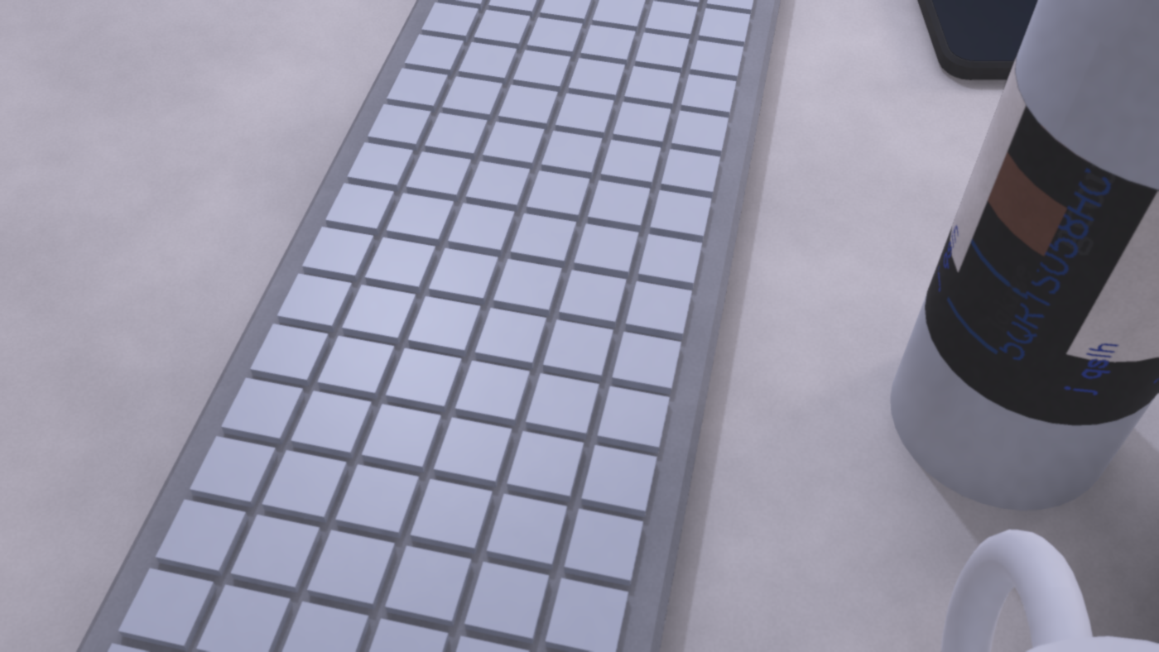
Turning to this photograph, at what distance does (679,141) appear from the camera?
36.4 cm

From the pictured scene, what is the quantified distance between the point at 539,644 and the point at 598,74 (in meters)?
0.201

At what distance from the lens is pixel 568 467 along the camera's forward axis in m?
0.287

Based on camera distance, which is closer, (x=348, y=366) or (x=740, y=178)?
(x=348, y=366)

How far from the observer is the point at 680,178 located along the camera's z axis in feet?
1.159

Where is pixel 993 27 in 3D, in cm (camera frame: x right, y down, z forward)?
(15.1, -10.9, 41.7)

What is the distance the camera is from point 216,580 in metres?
0.270

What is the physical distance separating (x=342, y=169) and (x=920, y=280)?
18.3 centimetres

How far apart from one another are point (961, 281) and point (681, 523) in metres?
0.088

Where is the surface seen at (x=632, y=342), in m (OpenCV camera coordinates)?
(0.014, 0.004, 0.312)

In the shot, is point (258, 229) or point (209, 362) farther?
point (258, 229)

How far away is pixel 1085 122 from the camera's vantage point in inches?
8.37

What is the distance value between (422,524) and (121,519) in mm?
83

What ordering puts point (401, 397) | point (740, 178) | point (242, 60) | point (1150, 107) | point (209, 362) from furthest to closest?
point (242, 60) → point (740, 178) → point (209, 362) → point (401, 397) → point (1150, 107)

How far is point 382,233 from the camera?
0.341 metres

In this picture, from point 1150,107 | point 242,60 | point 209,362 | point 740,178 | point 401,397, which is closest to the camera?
point 1150,107

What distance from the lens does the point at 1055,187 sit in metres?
0.225

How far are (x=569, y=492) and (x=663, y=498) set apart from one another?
0.024 meters

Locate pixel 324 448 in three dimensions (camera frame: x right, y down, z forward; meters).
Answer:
(-0.065, 0.031, 0.291)

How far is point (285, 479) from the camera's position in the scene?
28.4cm

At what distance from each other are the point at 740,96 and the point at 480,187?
0.097 metres

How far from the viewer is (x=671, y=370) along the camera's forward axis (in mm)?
307

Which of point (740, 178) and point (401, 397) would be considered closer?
point (401, 397)
